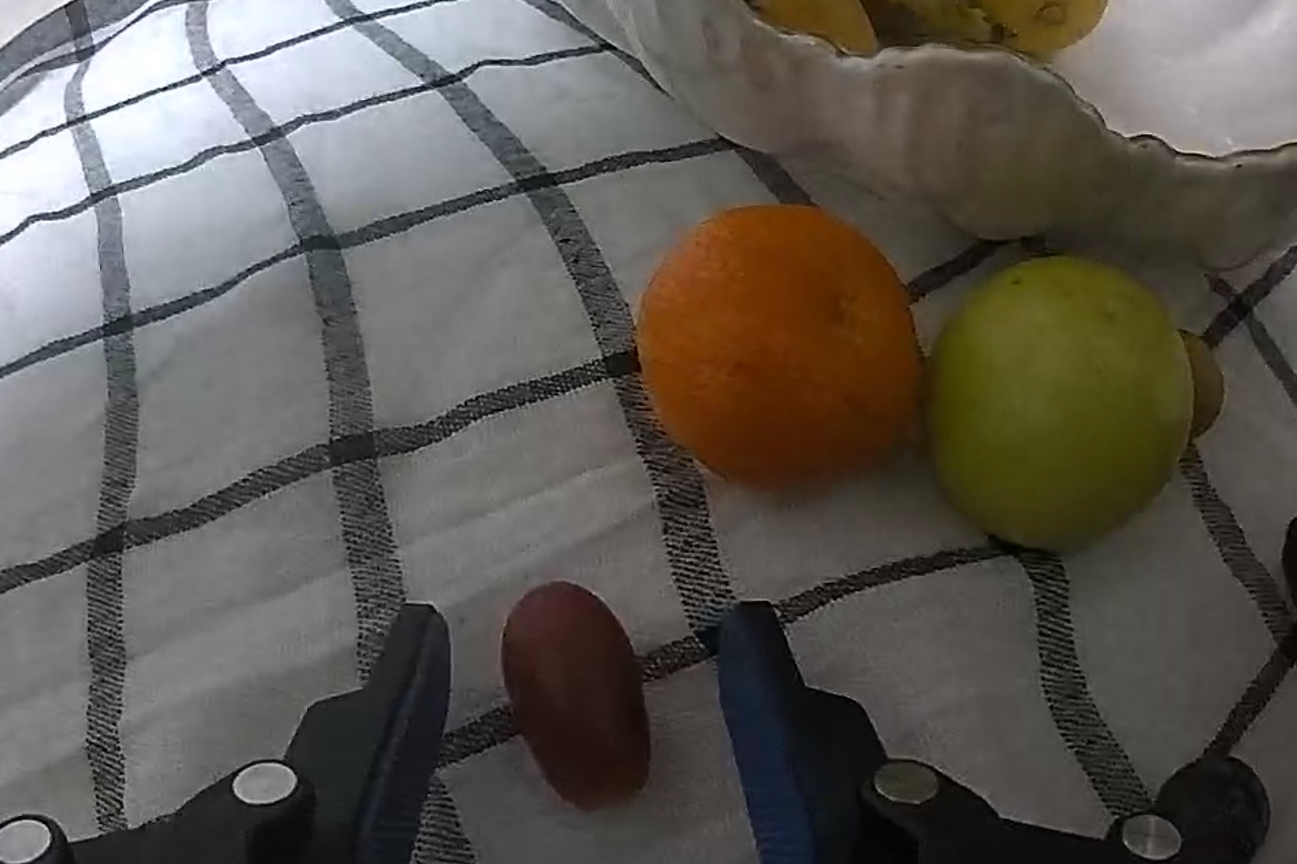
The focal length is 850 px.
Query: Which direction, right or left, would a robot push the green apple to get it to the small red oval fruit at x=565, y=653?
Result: Left.
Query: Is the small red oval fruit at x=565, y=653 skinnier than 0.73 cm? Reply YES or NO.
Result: NO.
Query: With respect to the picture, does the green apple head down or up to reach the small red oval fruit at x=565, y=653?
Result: Down.
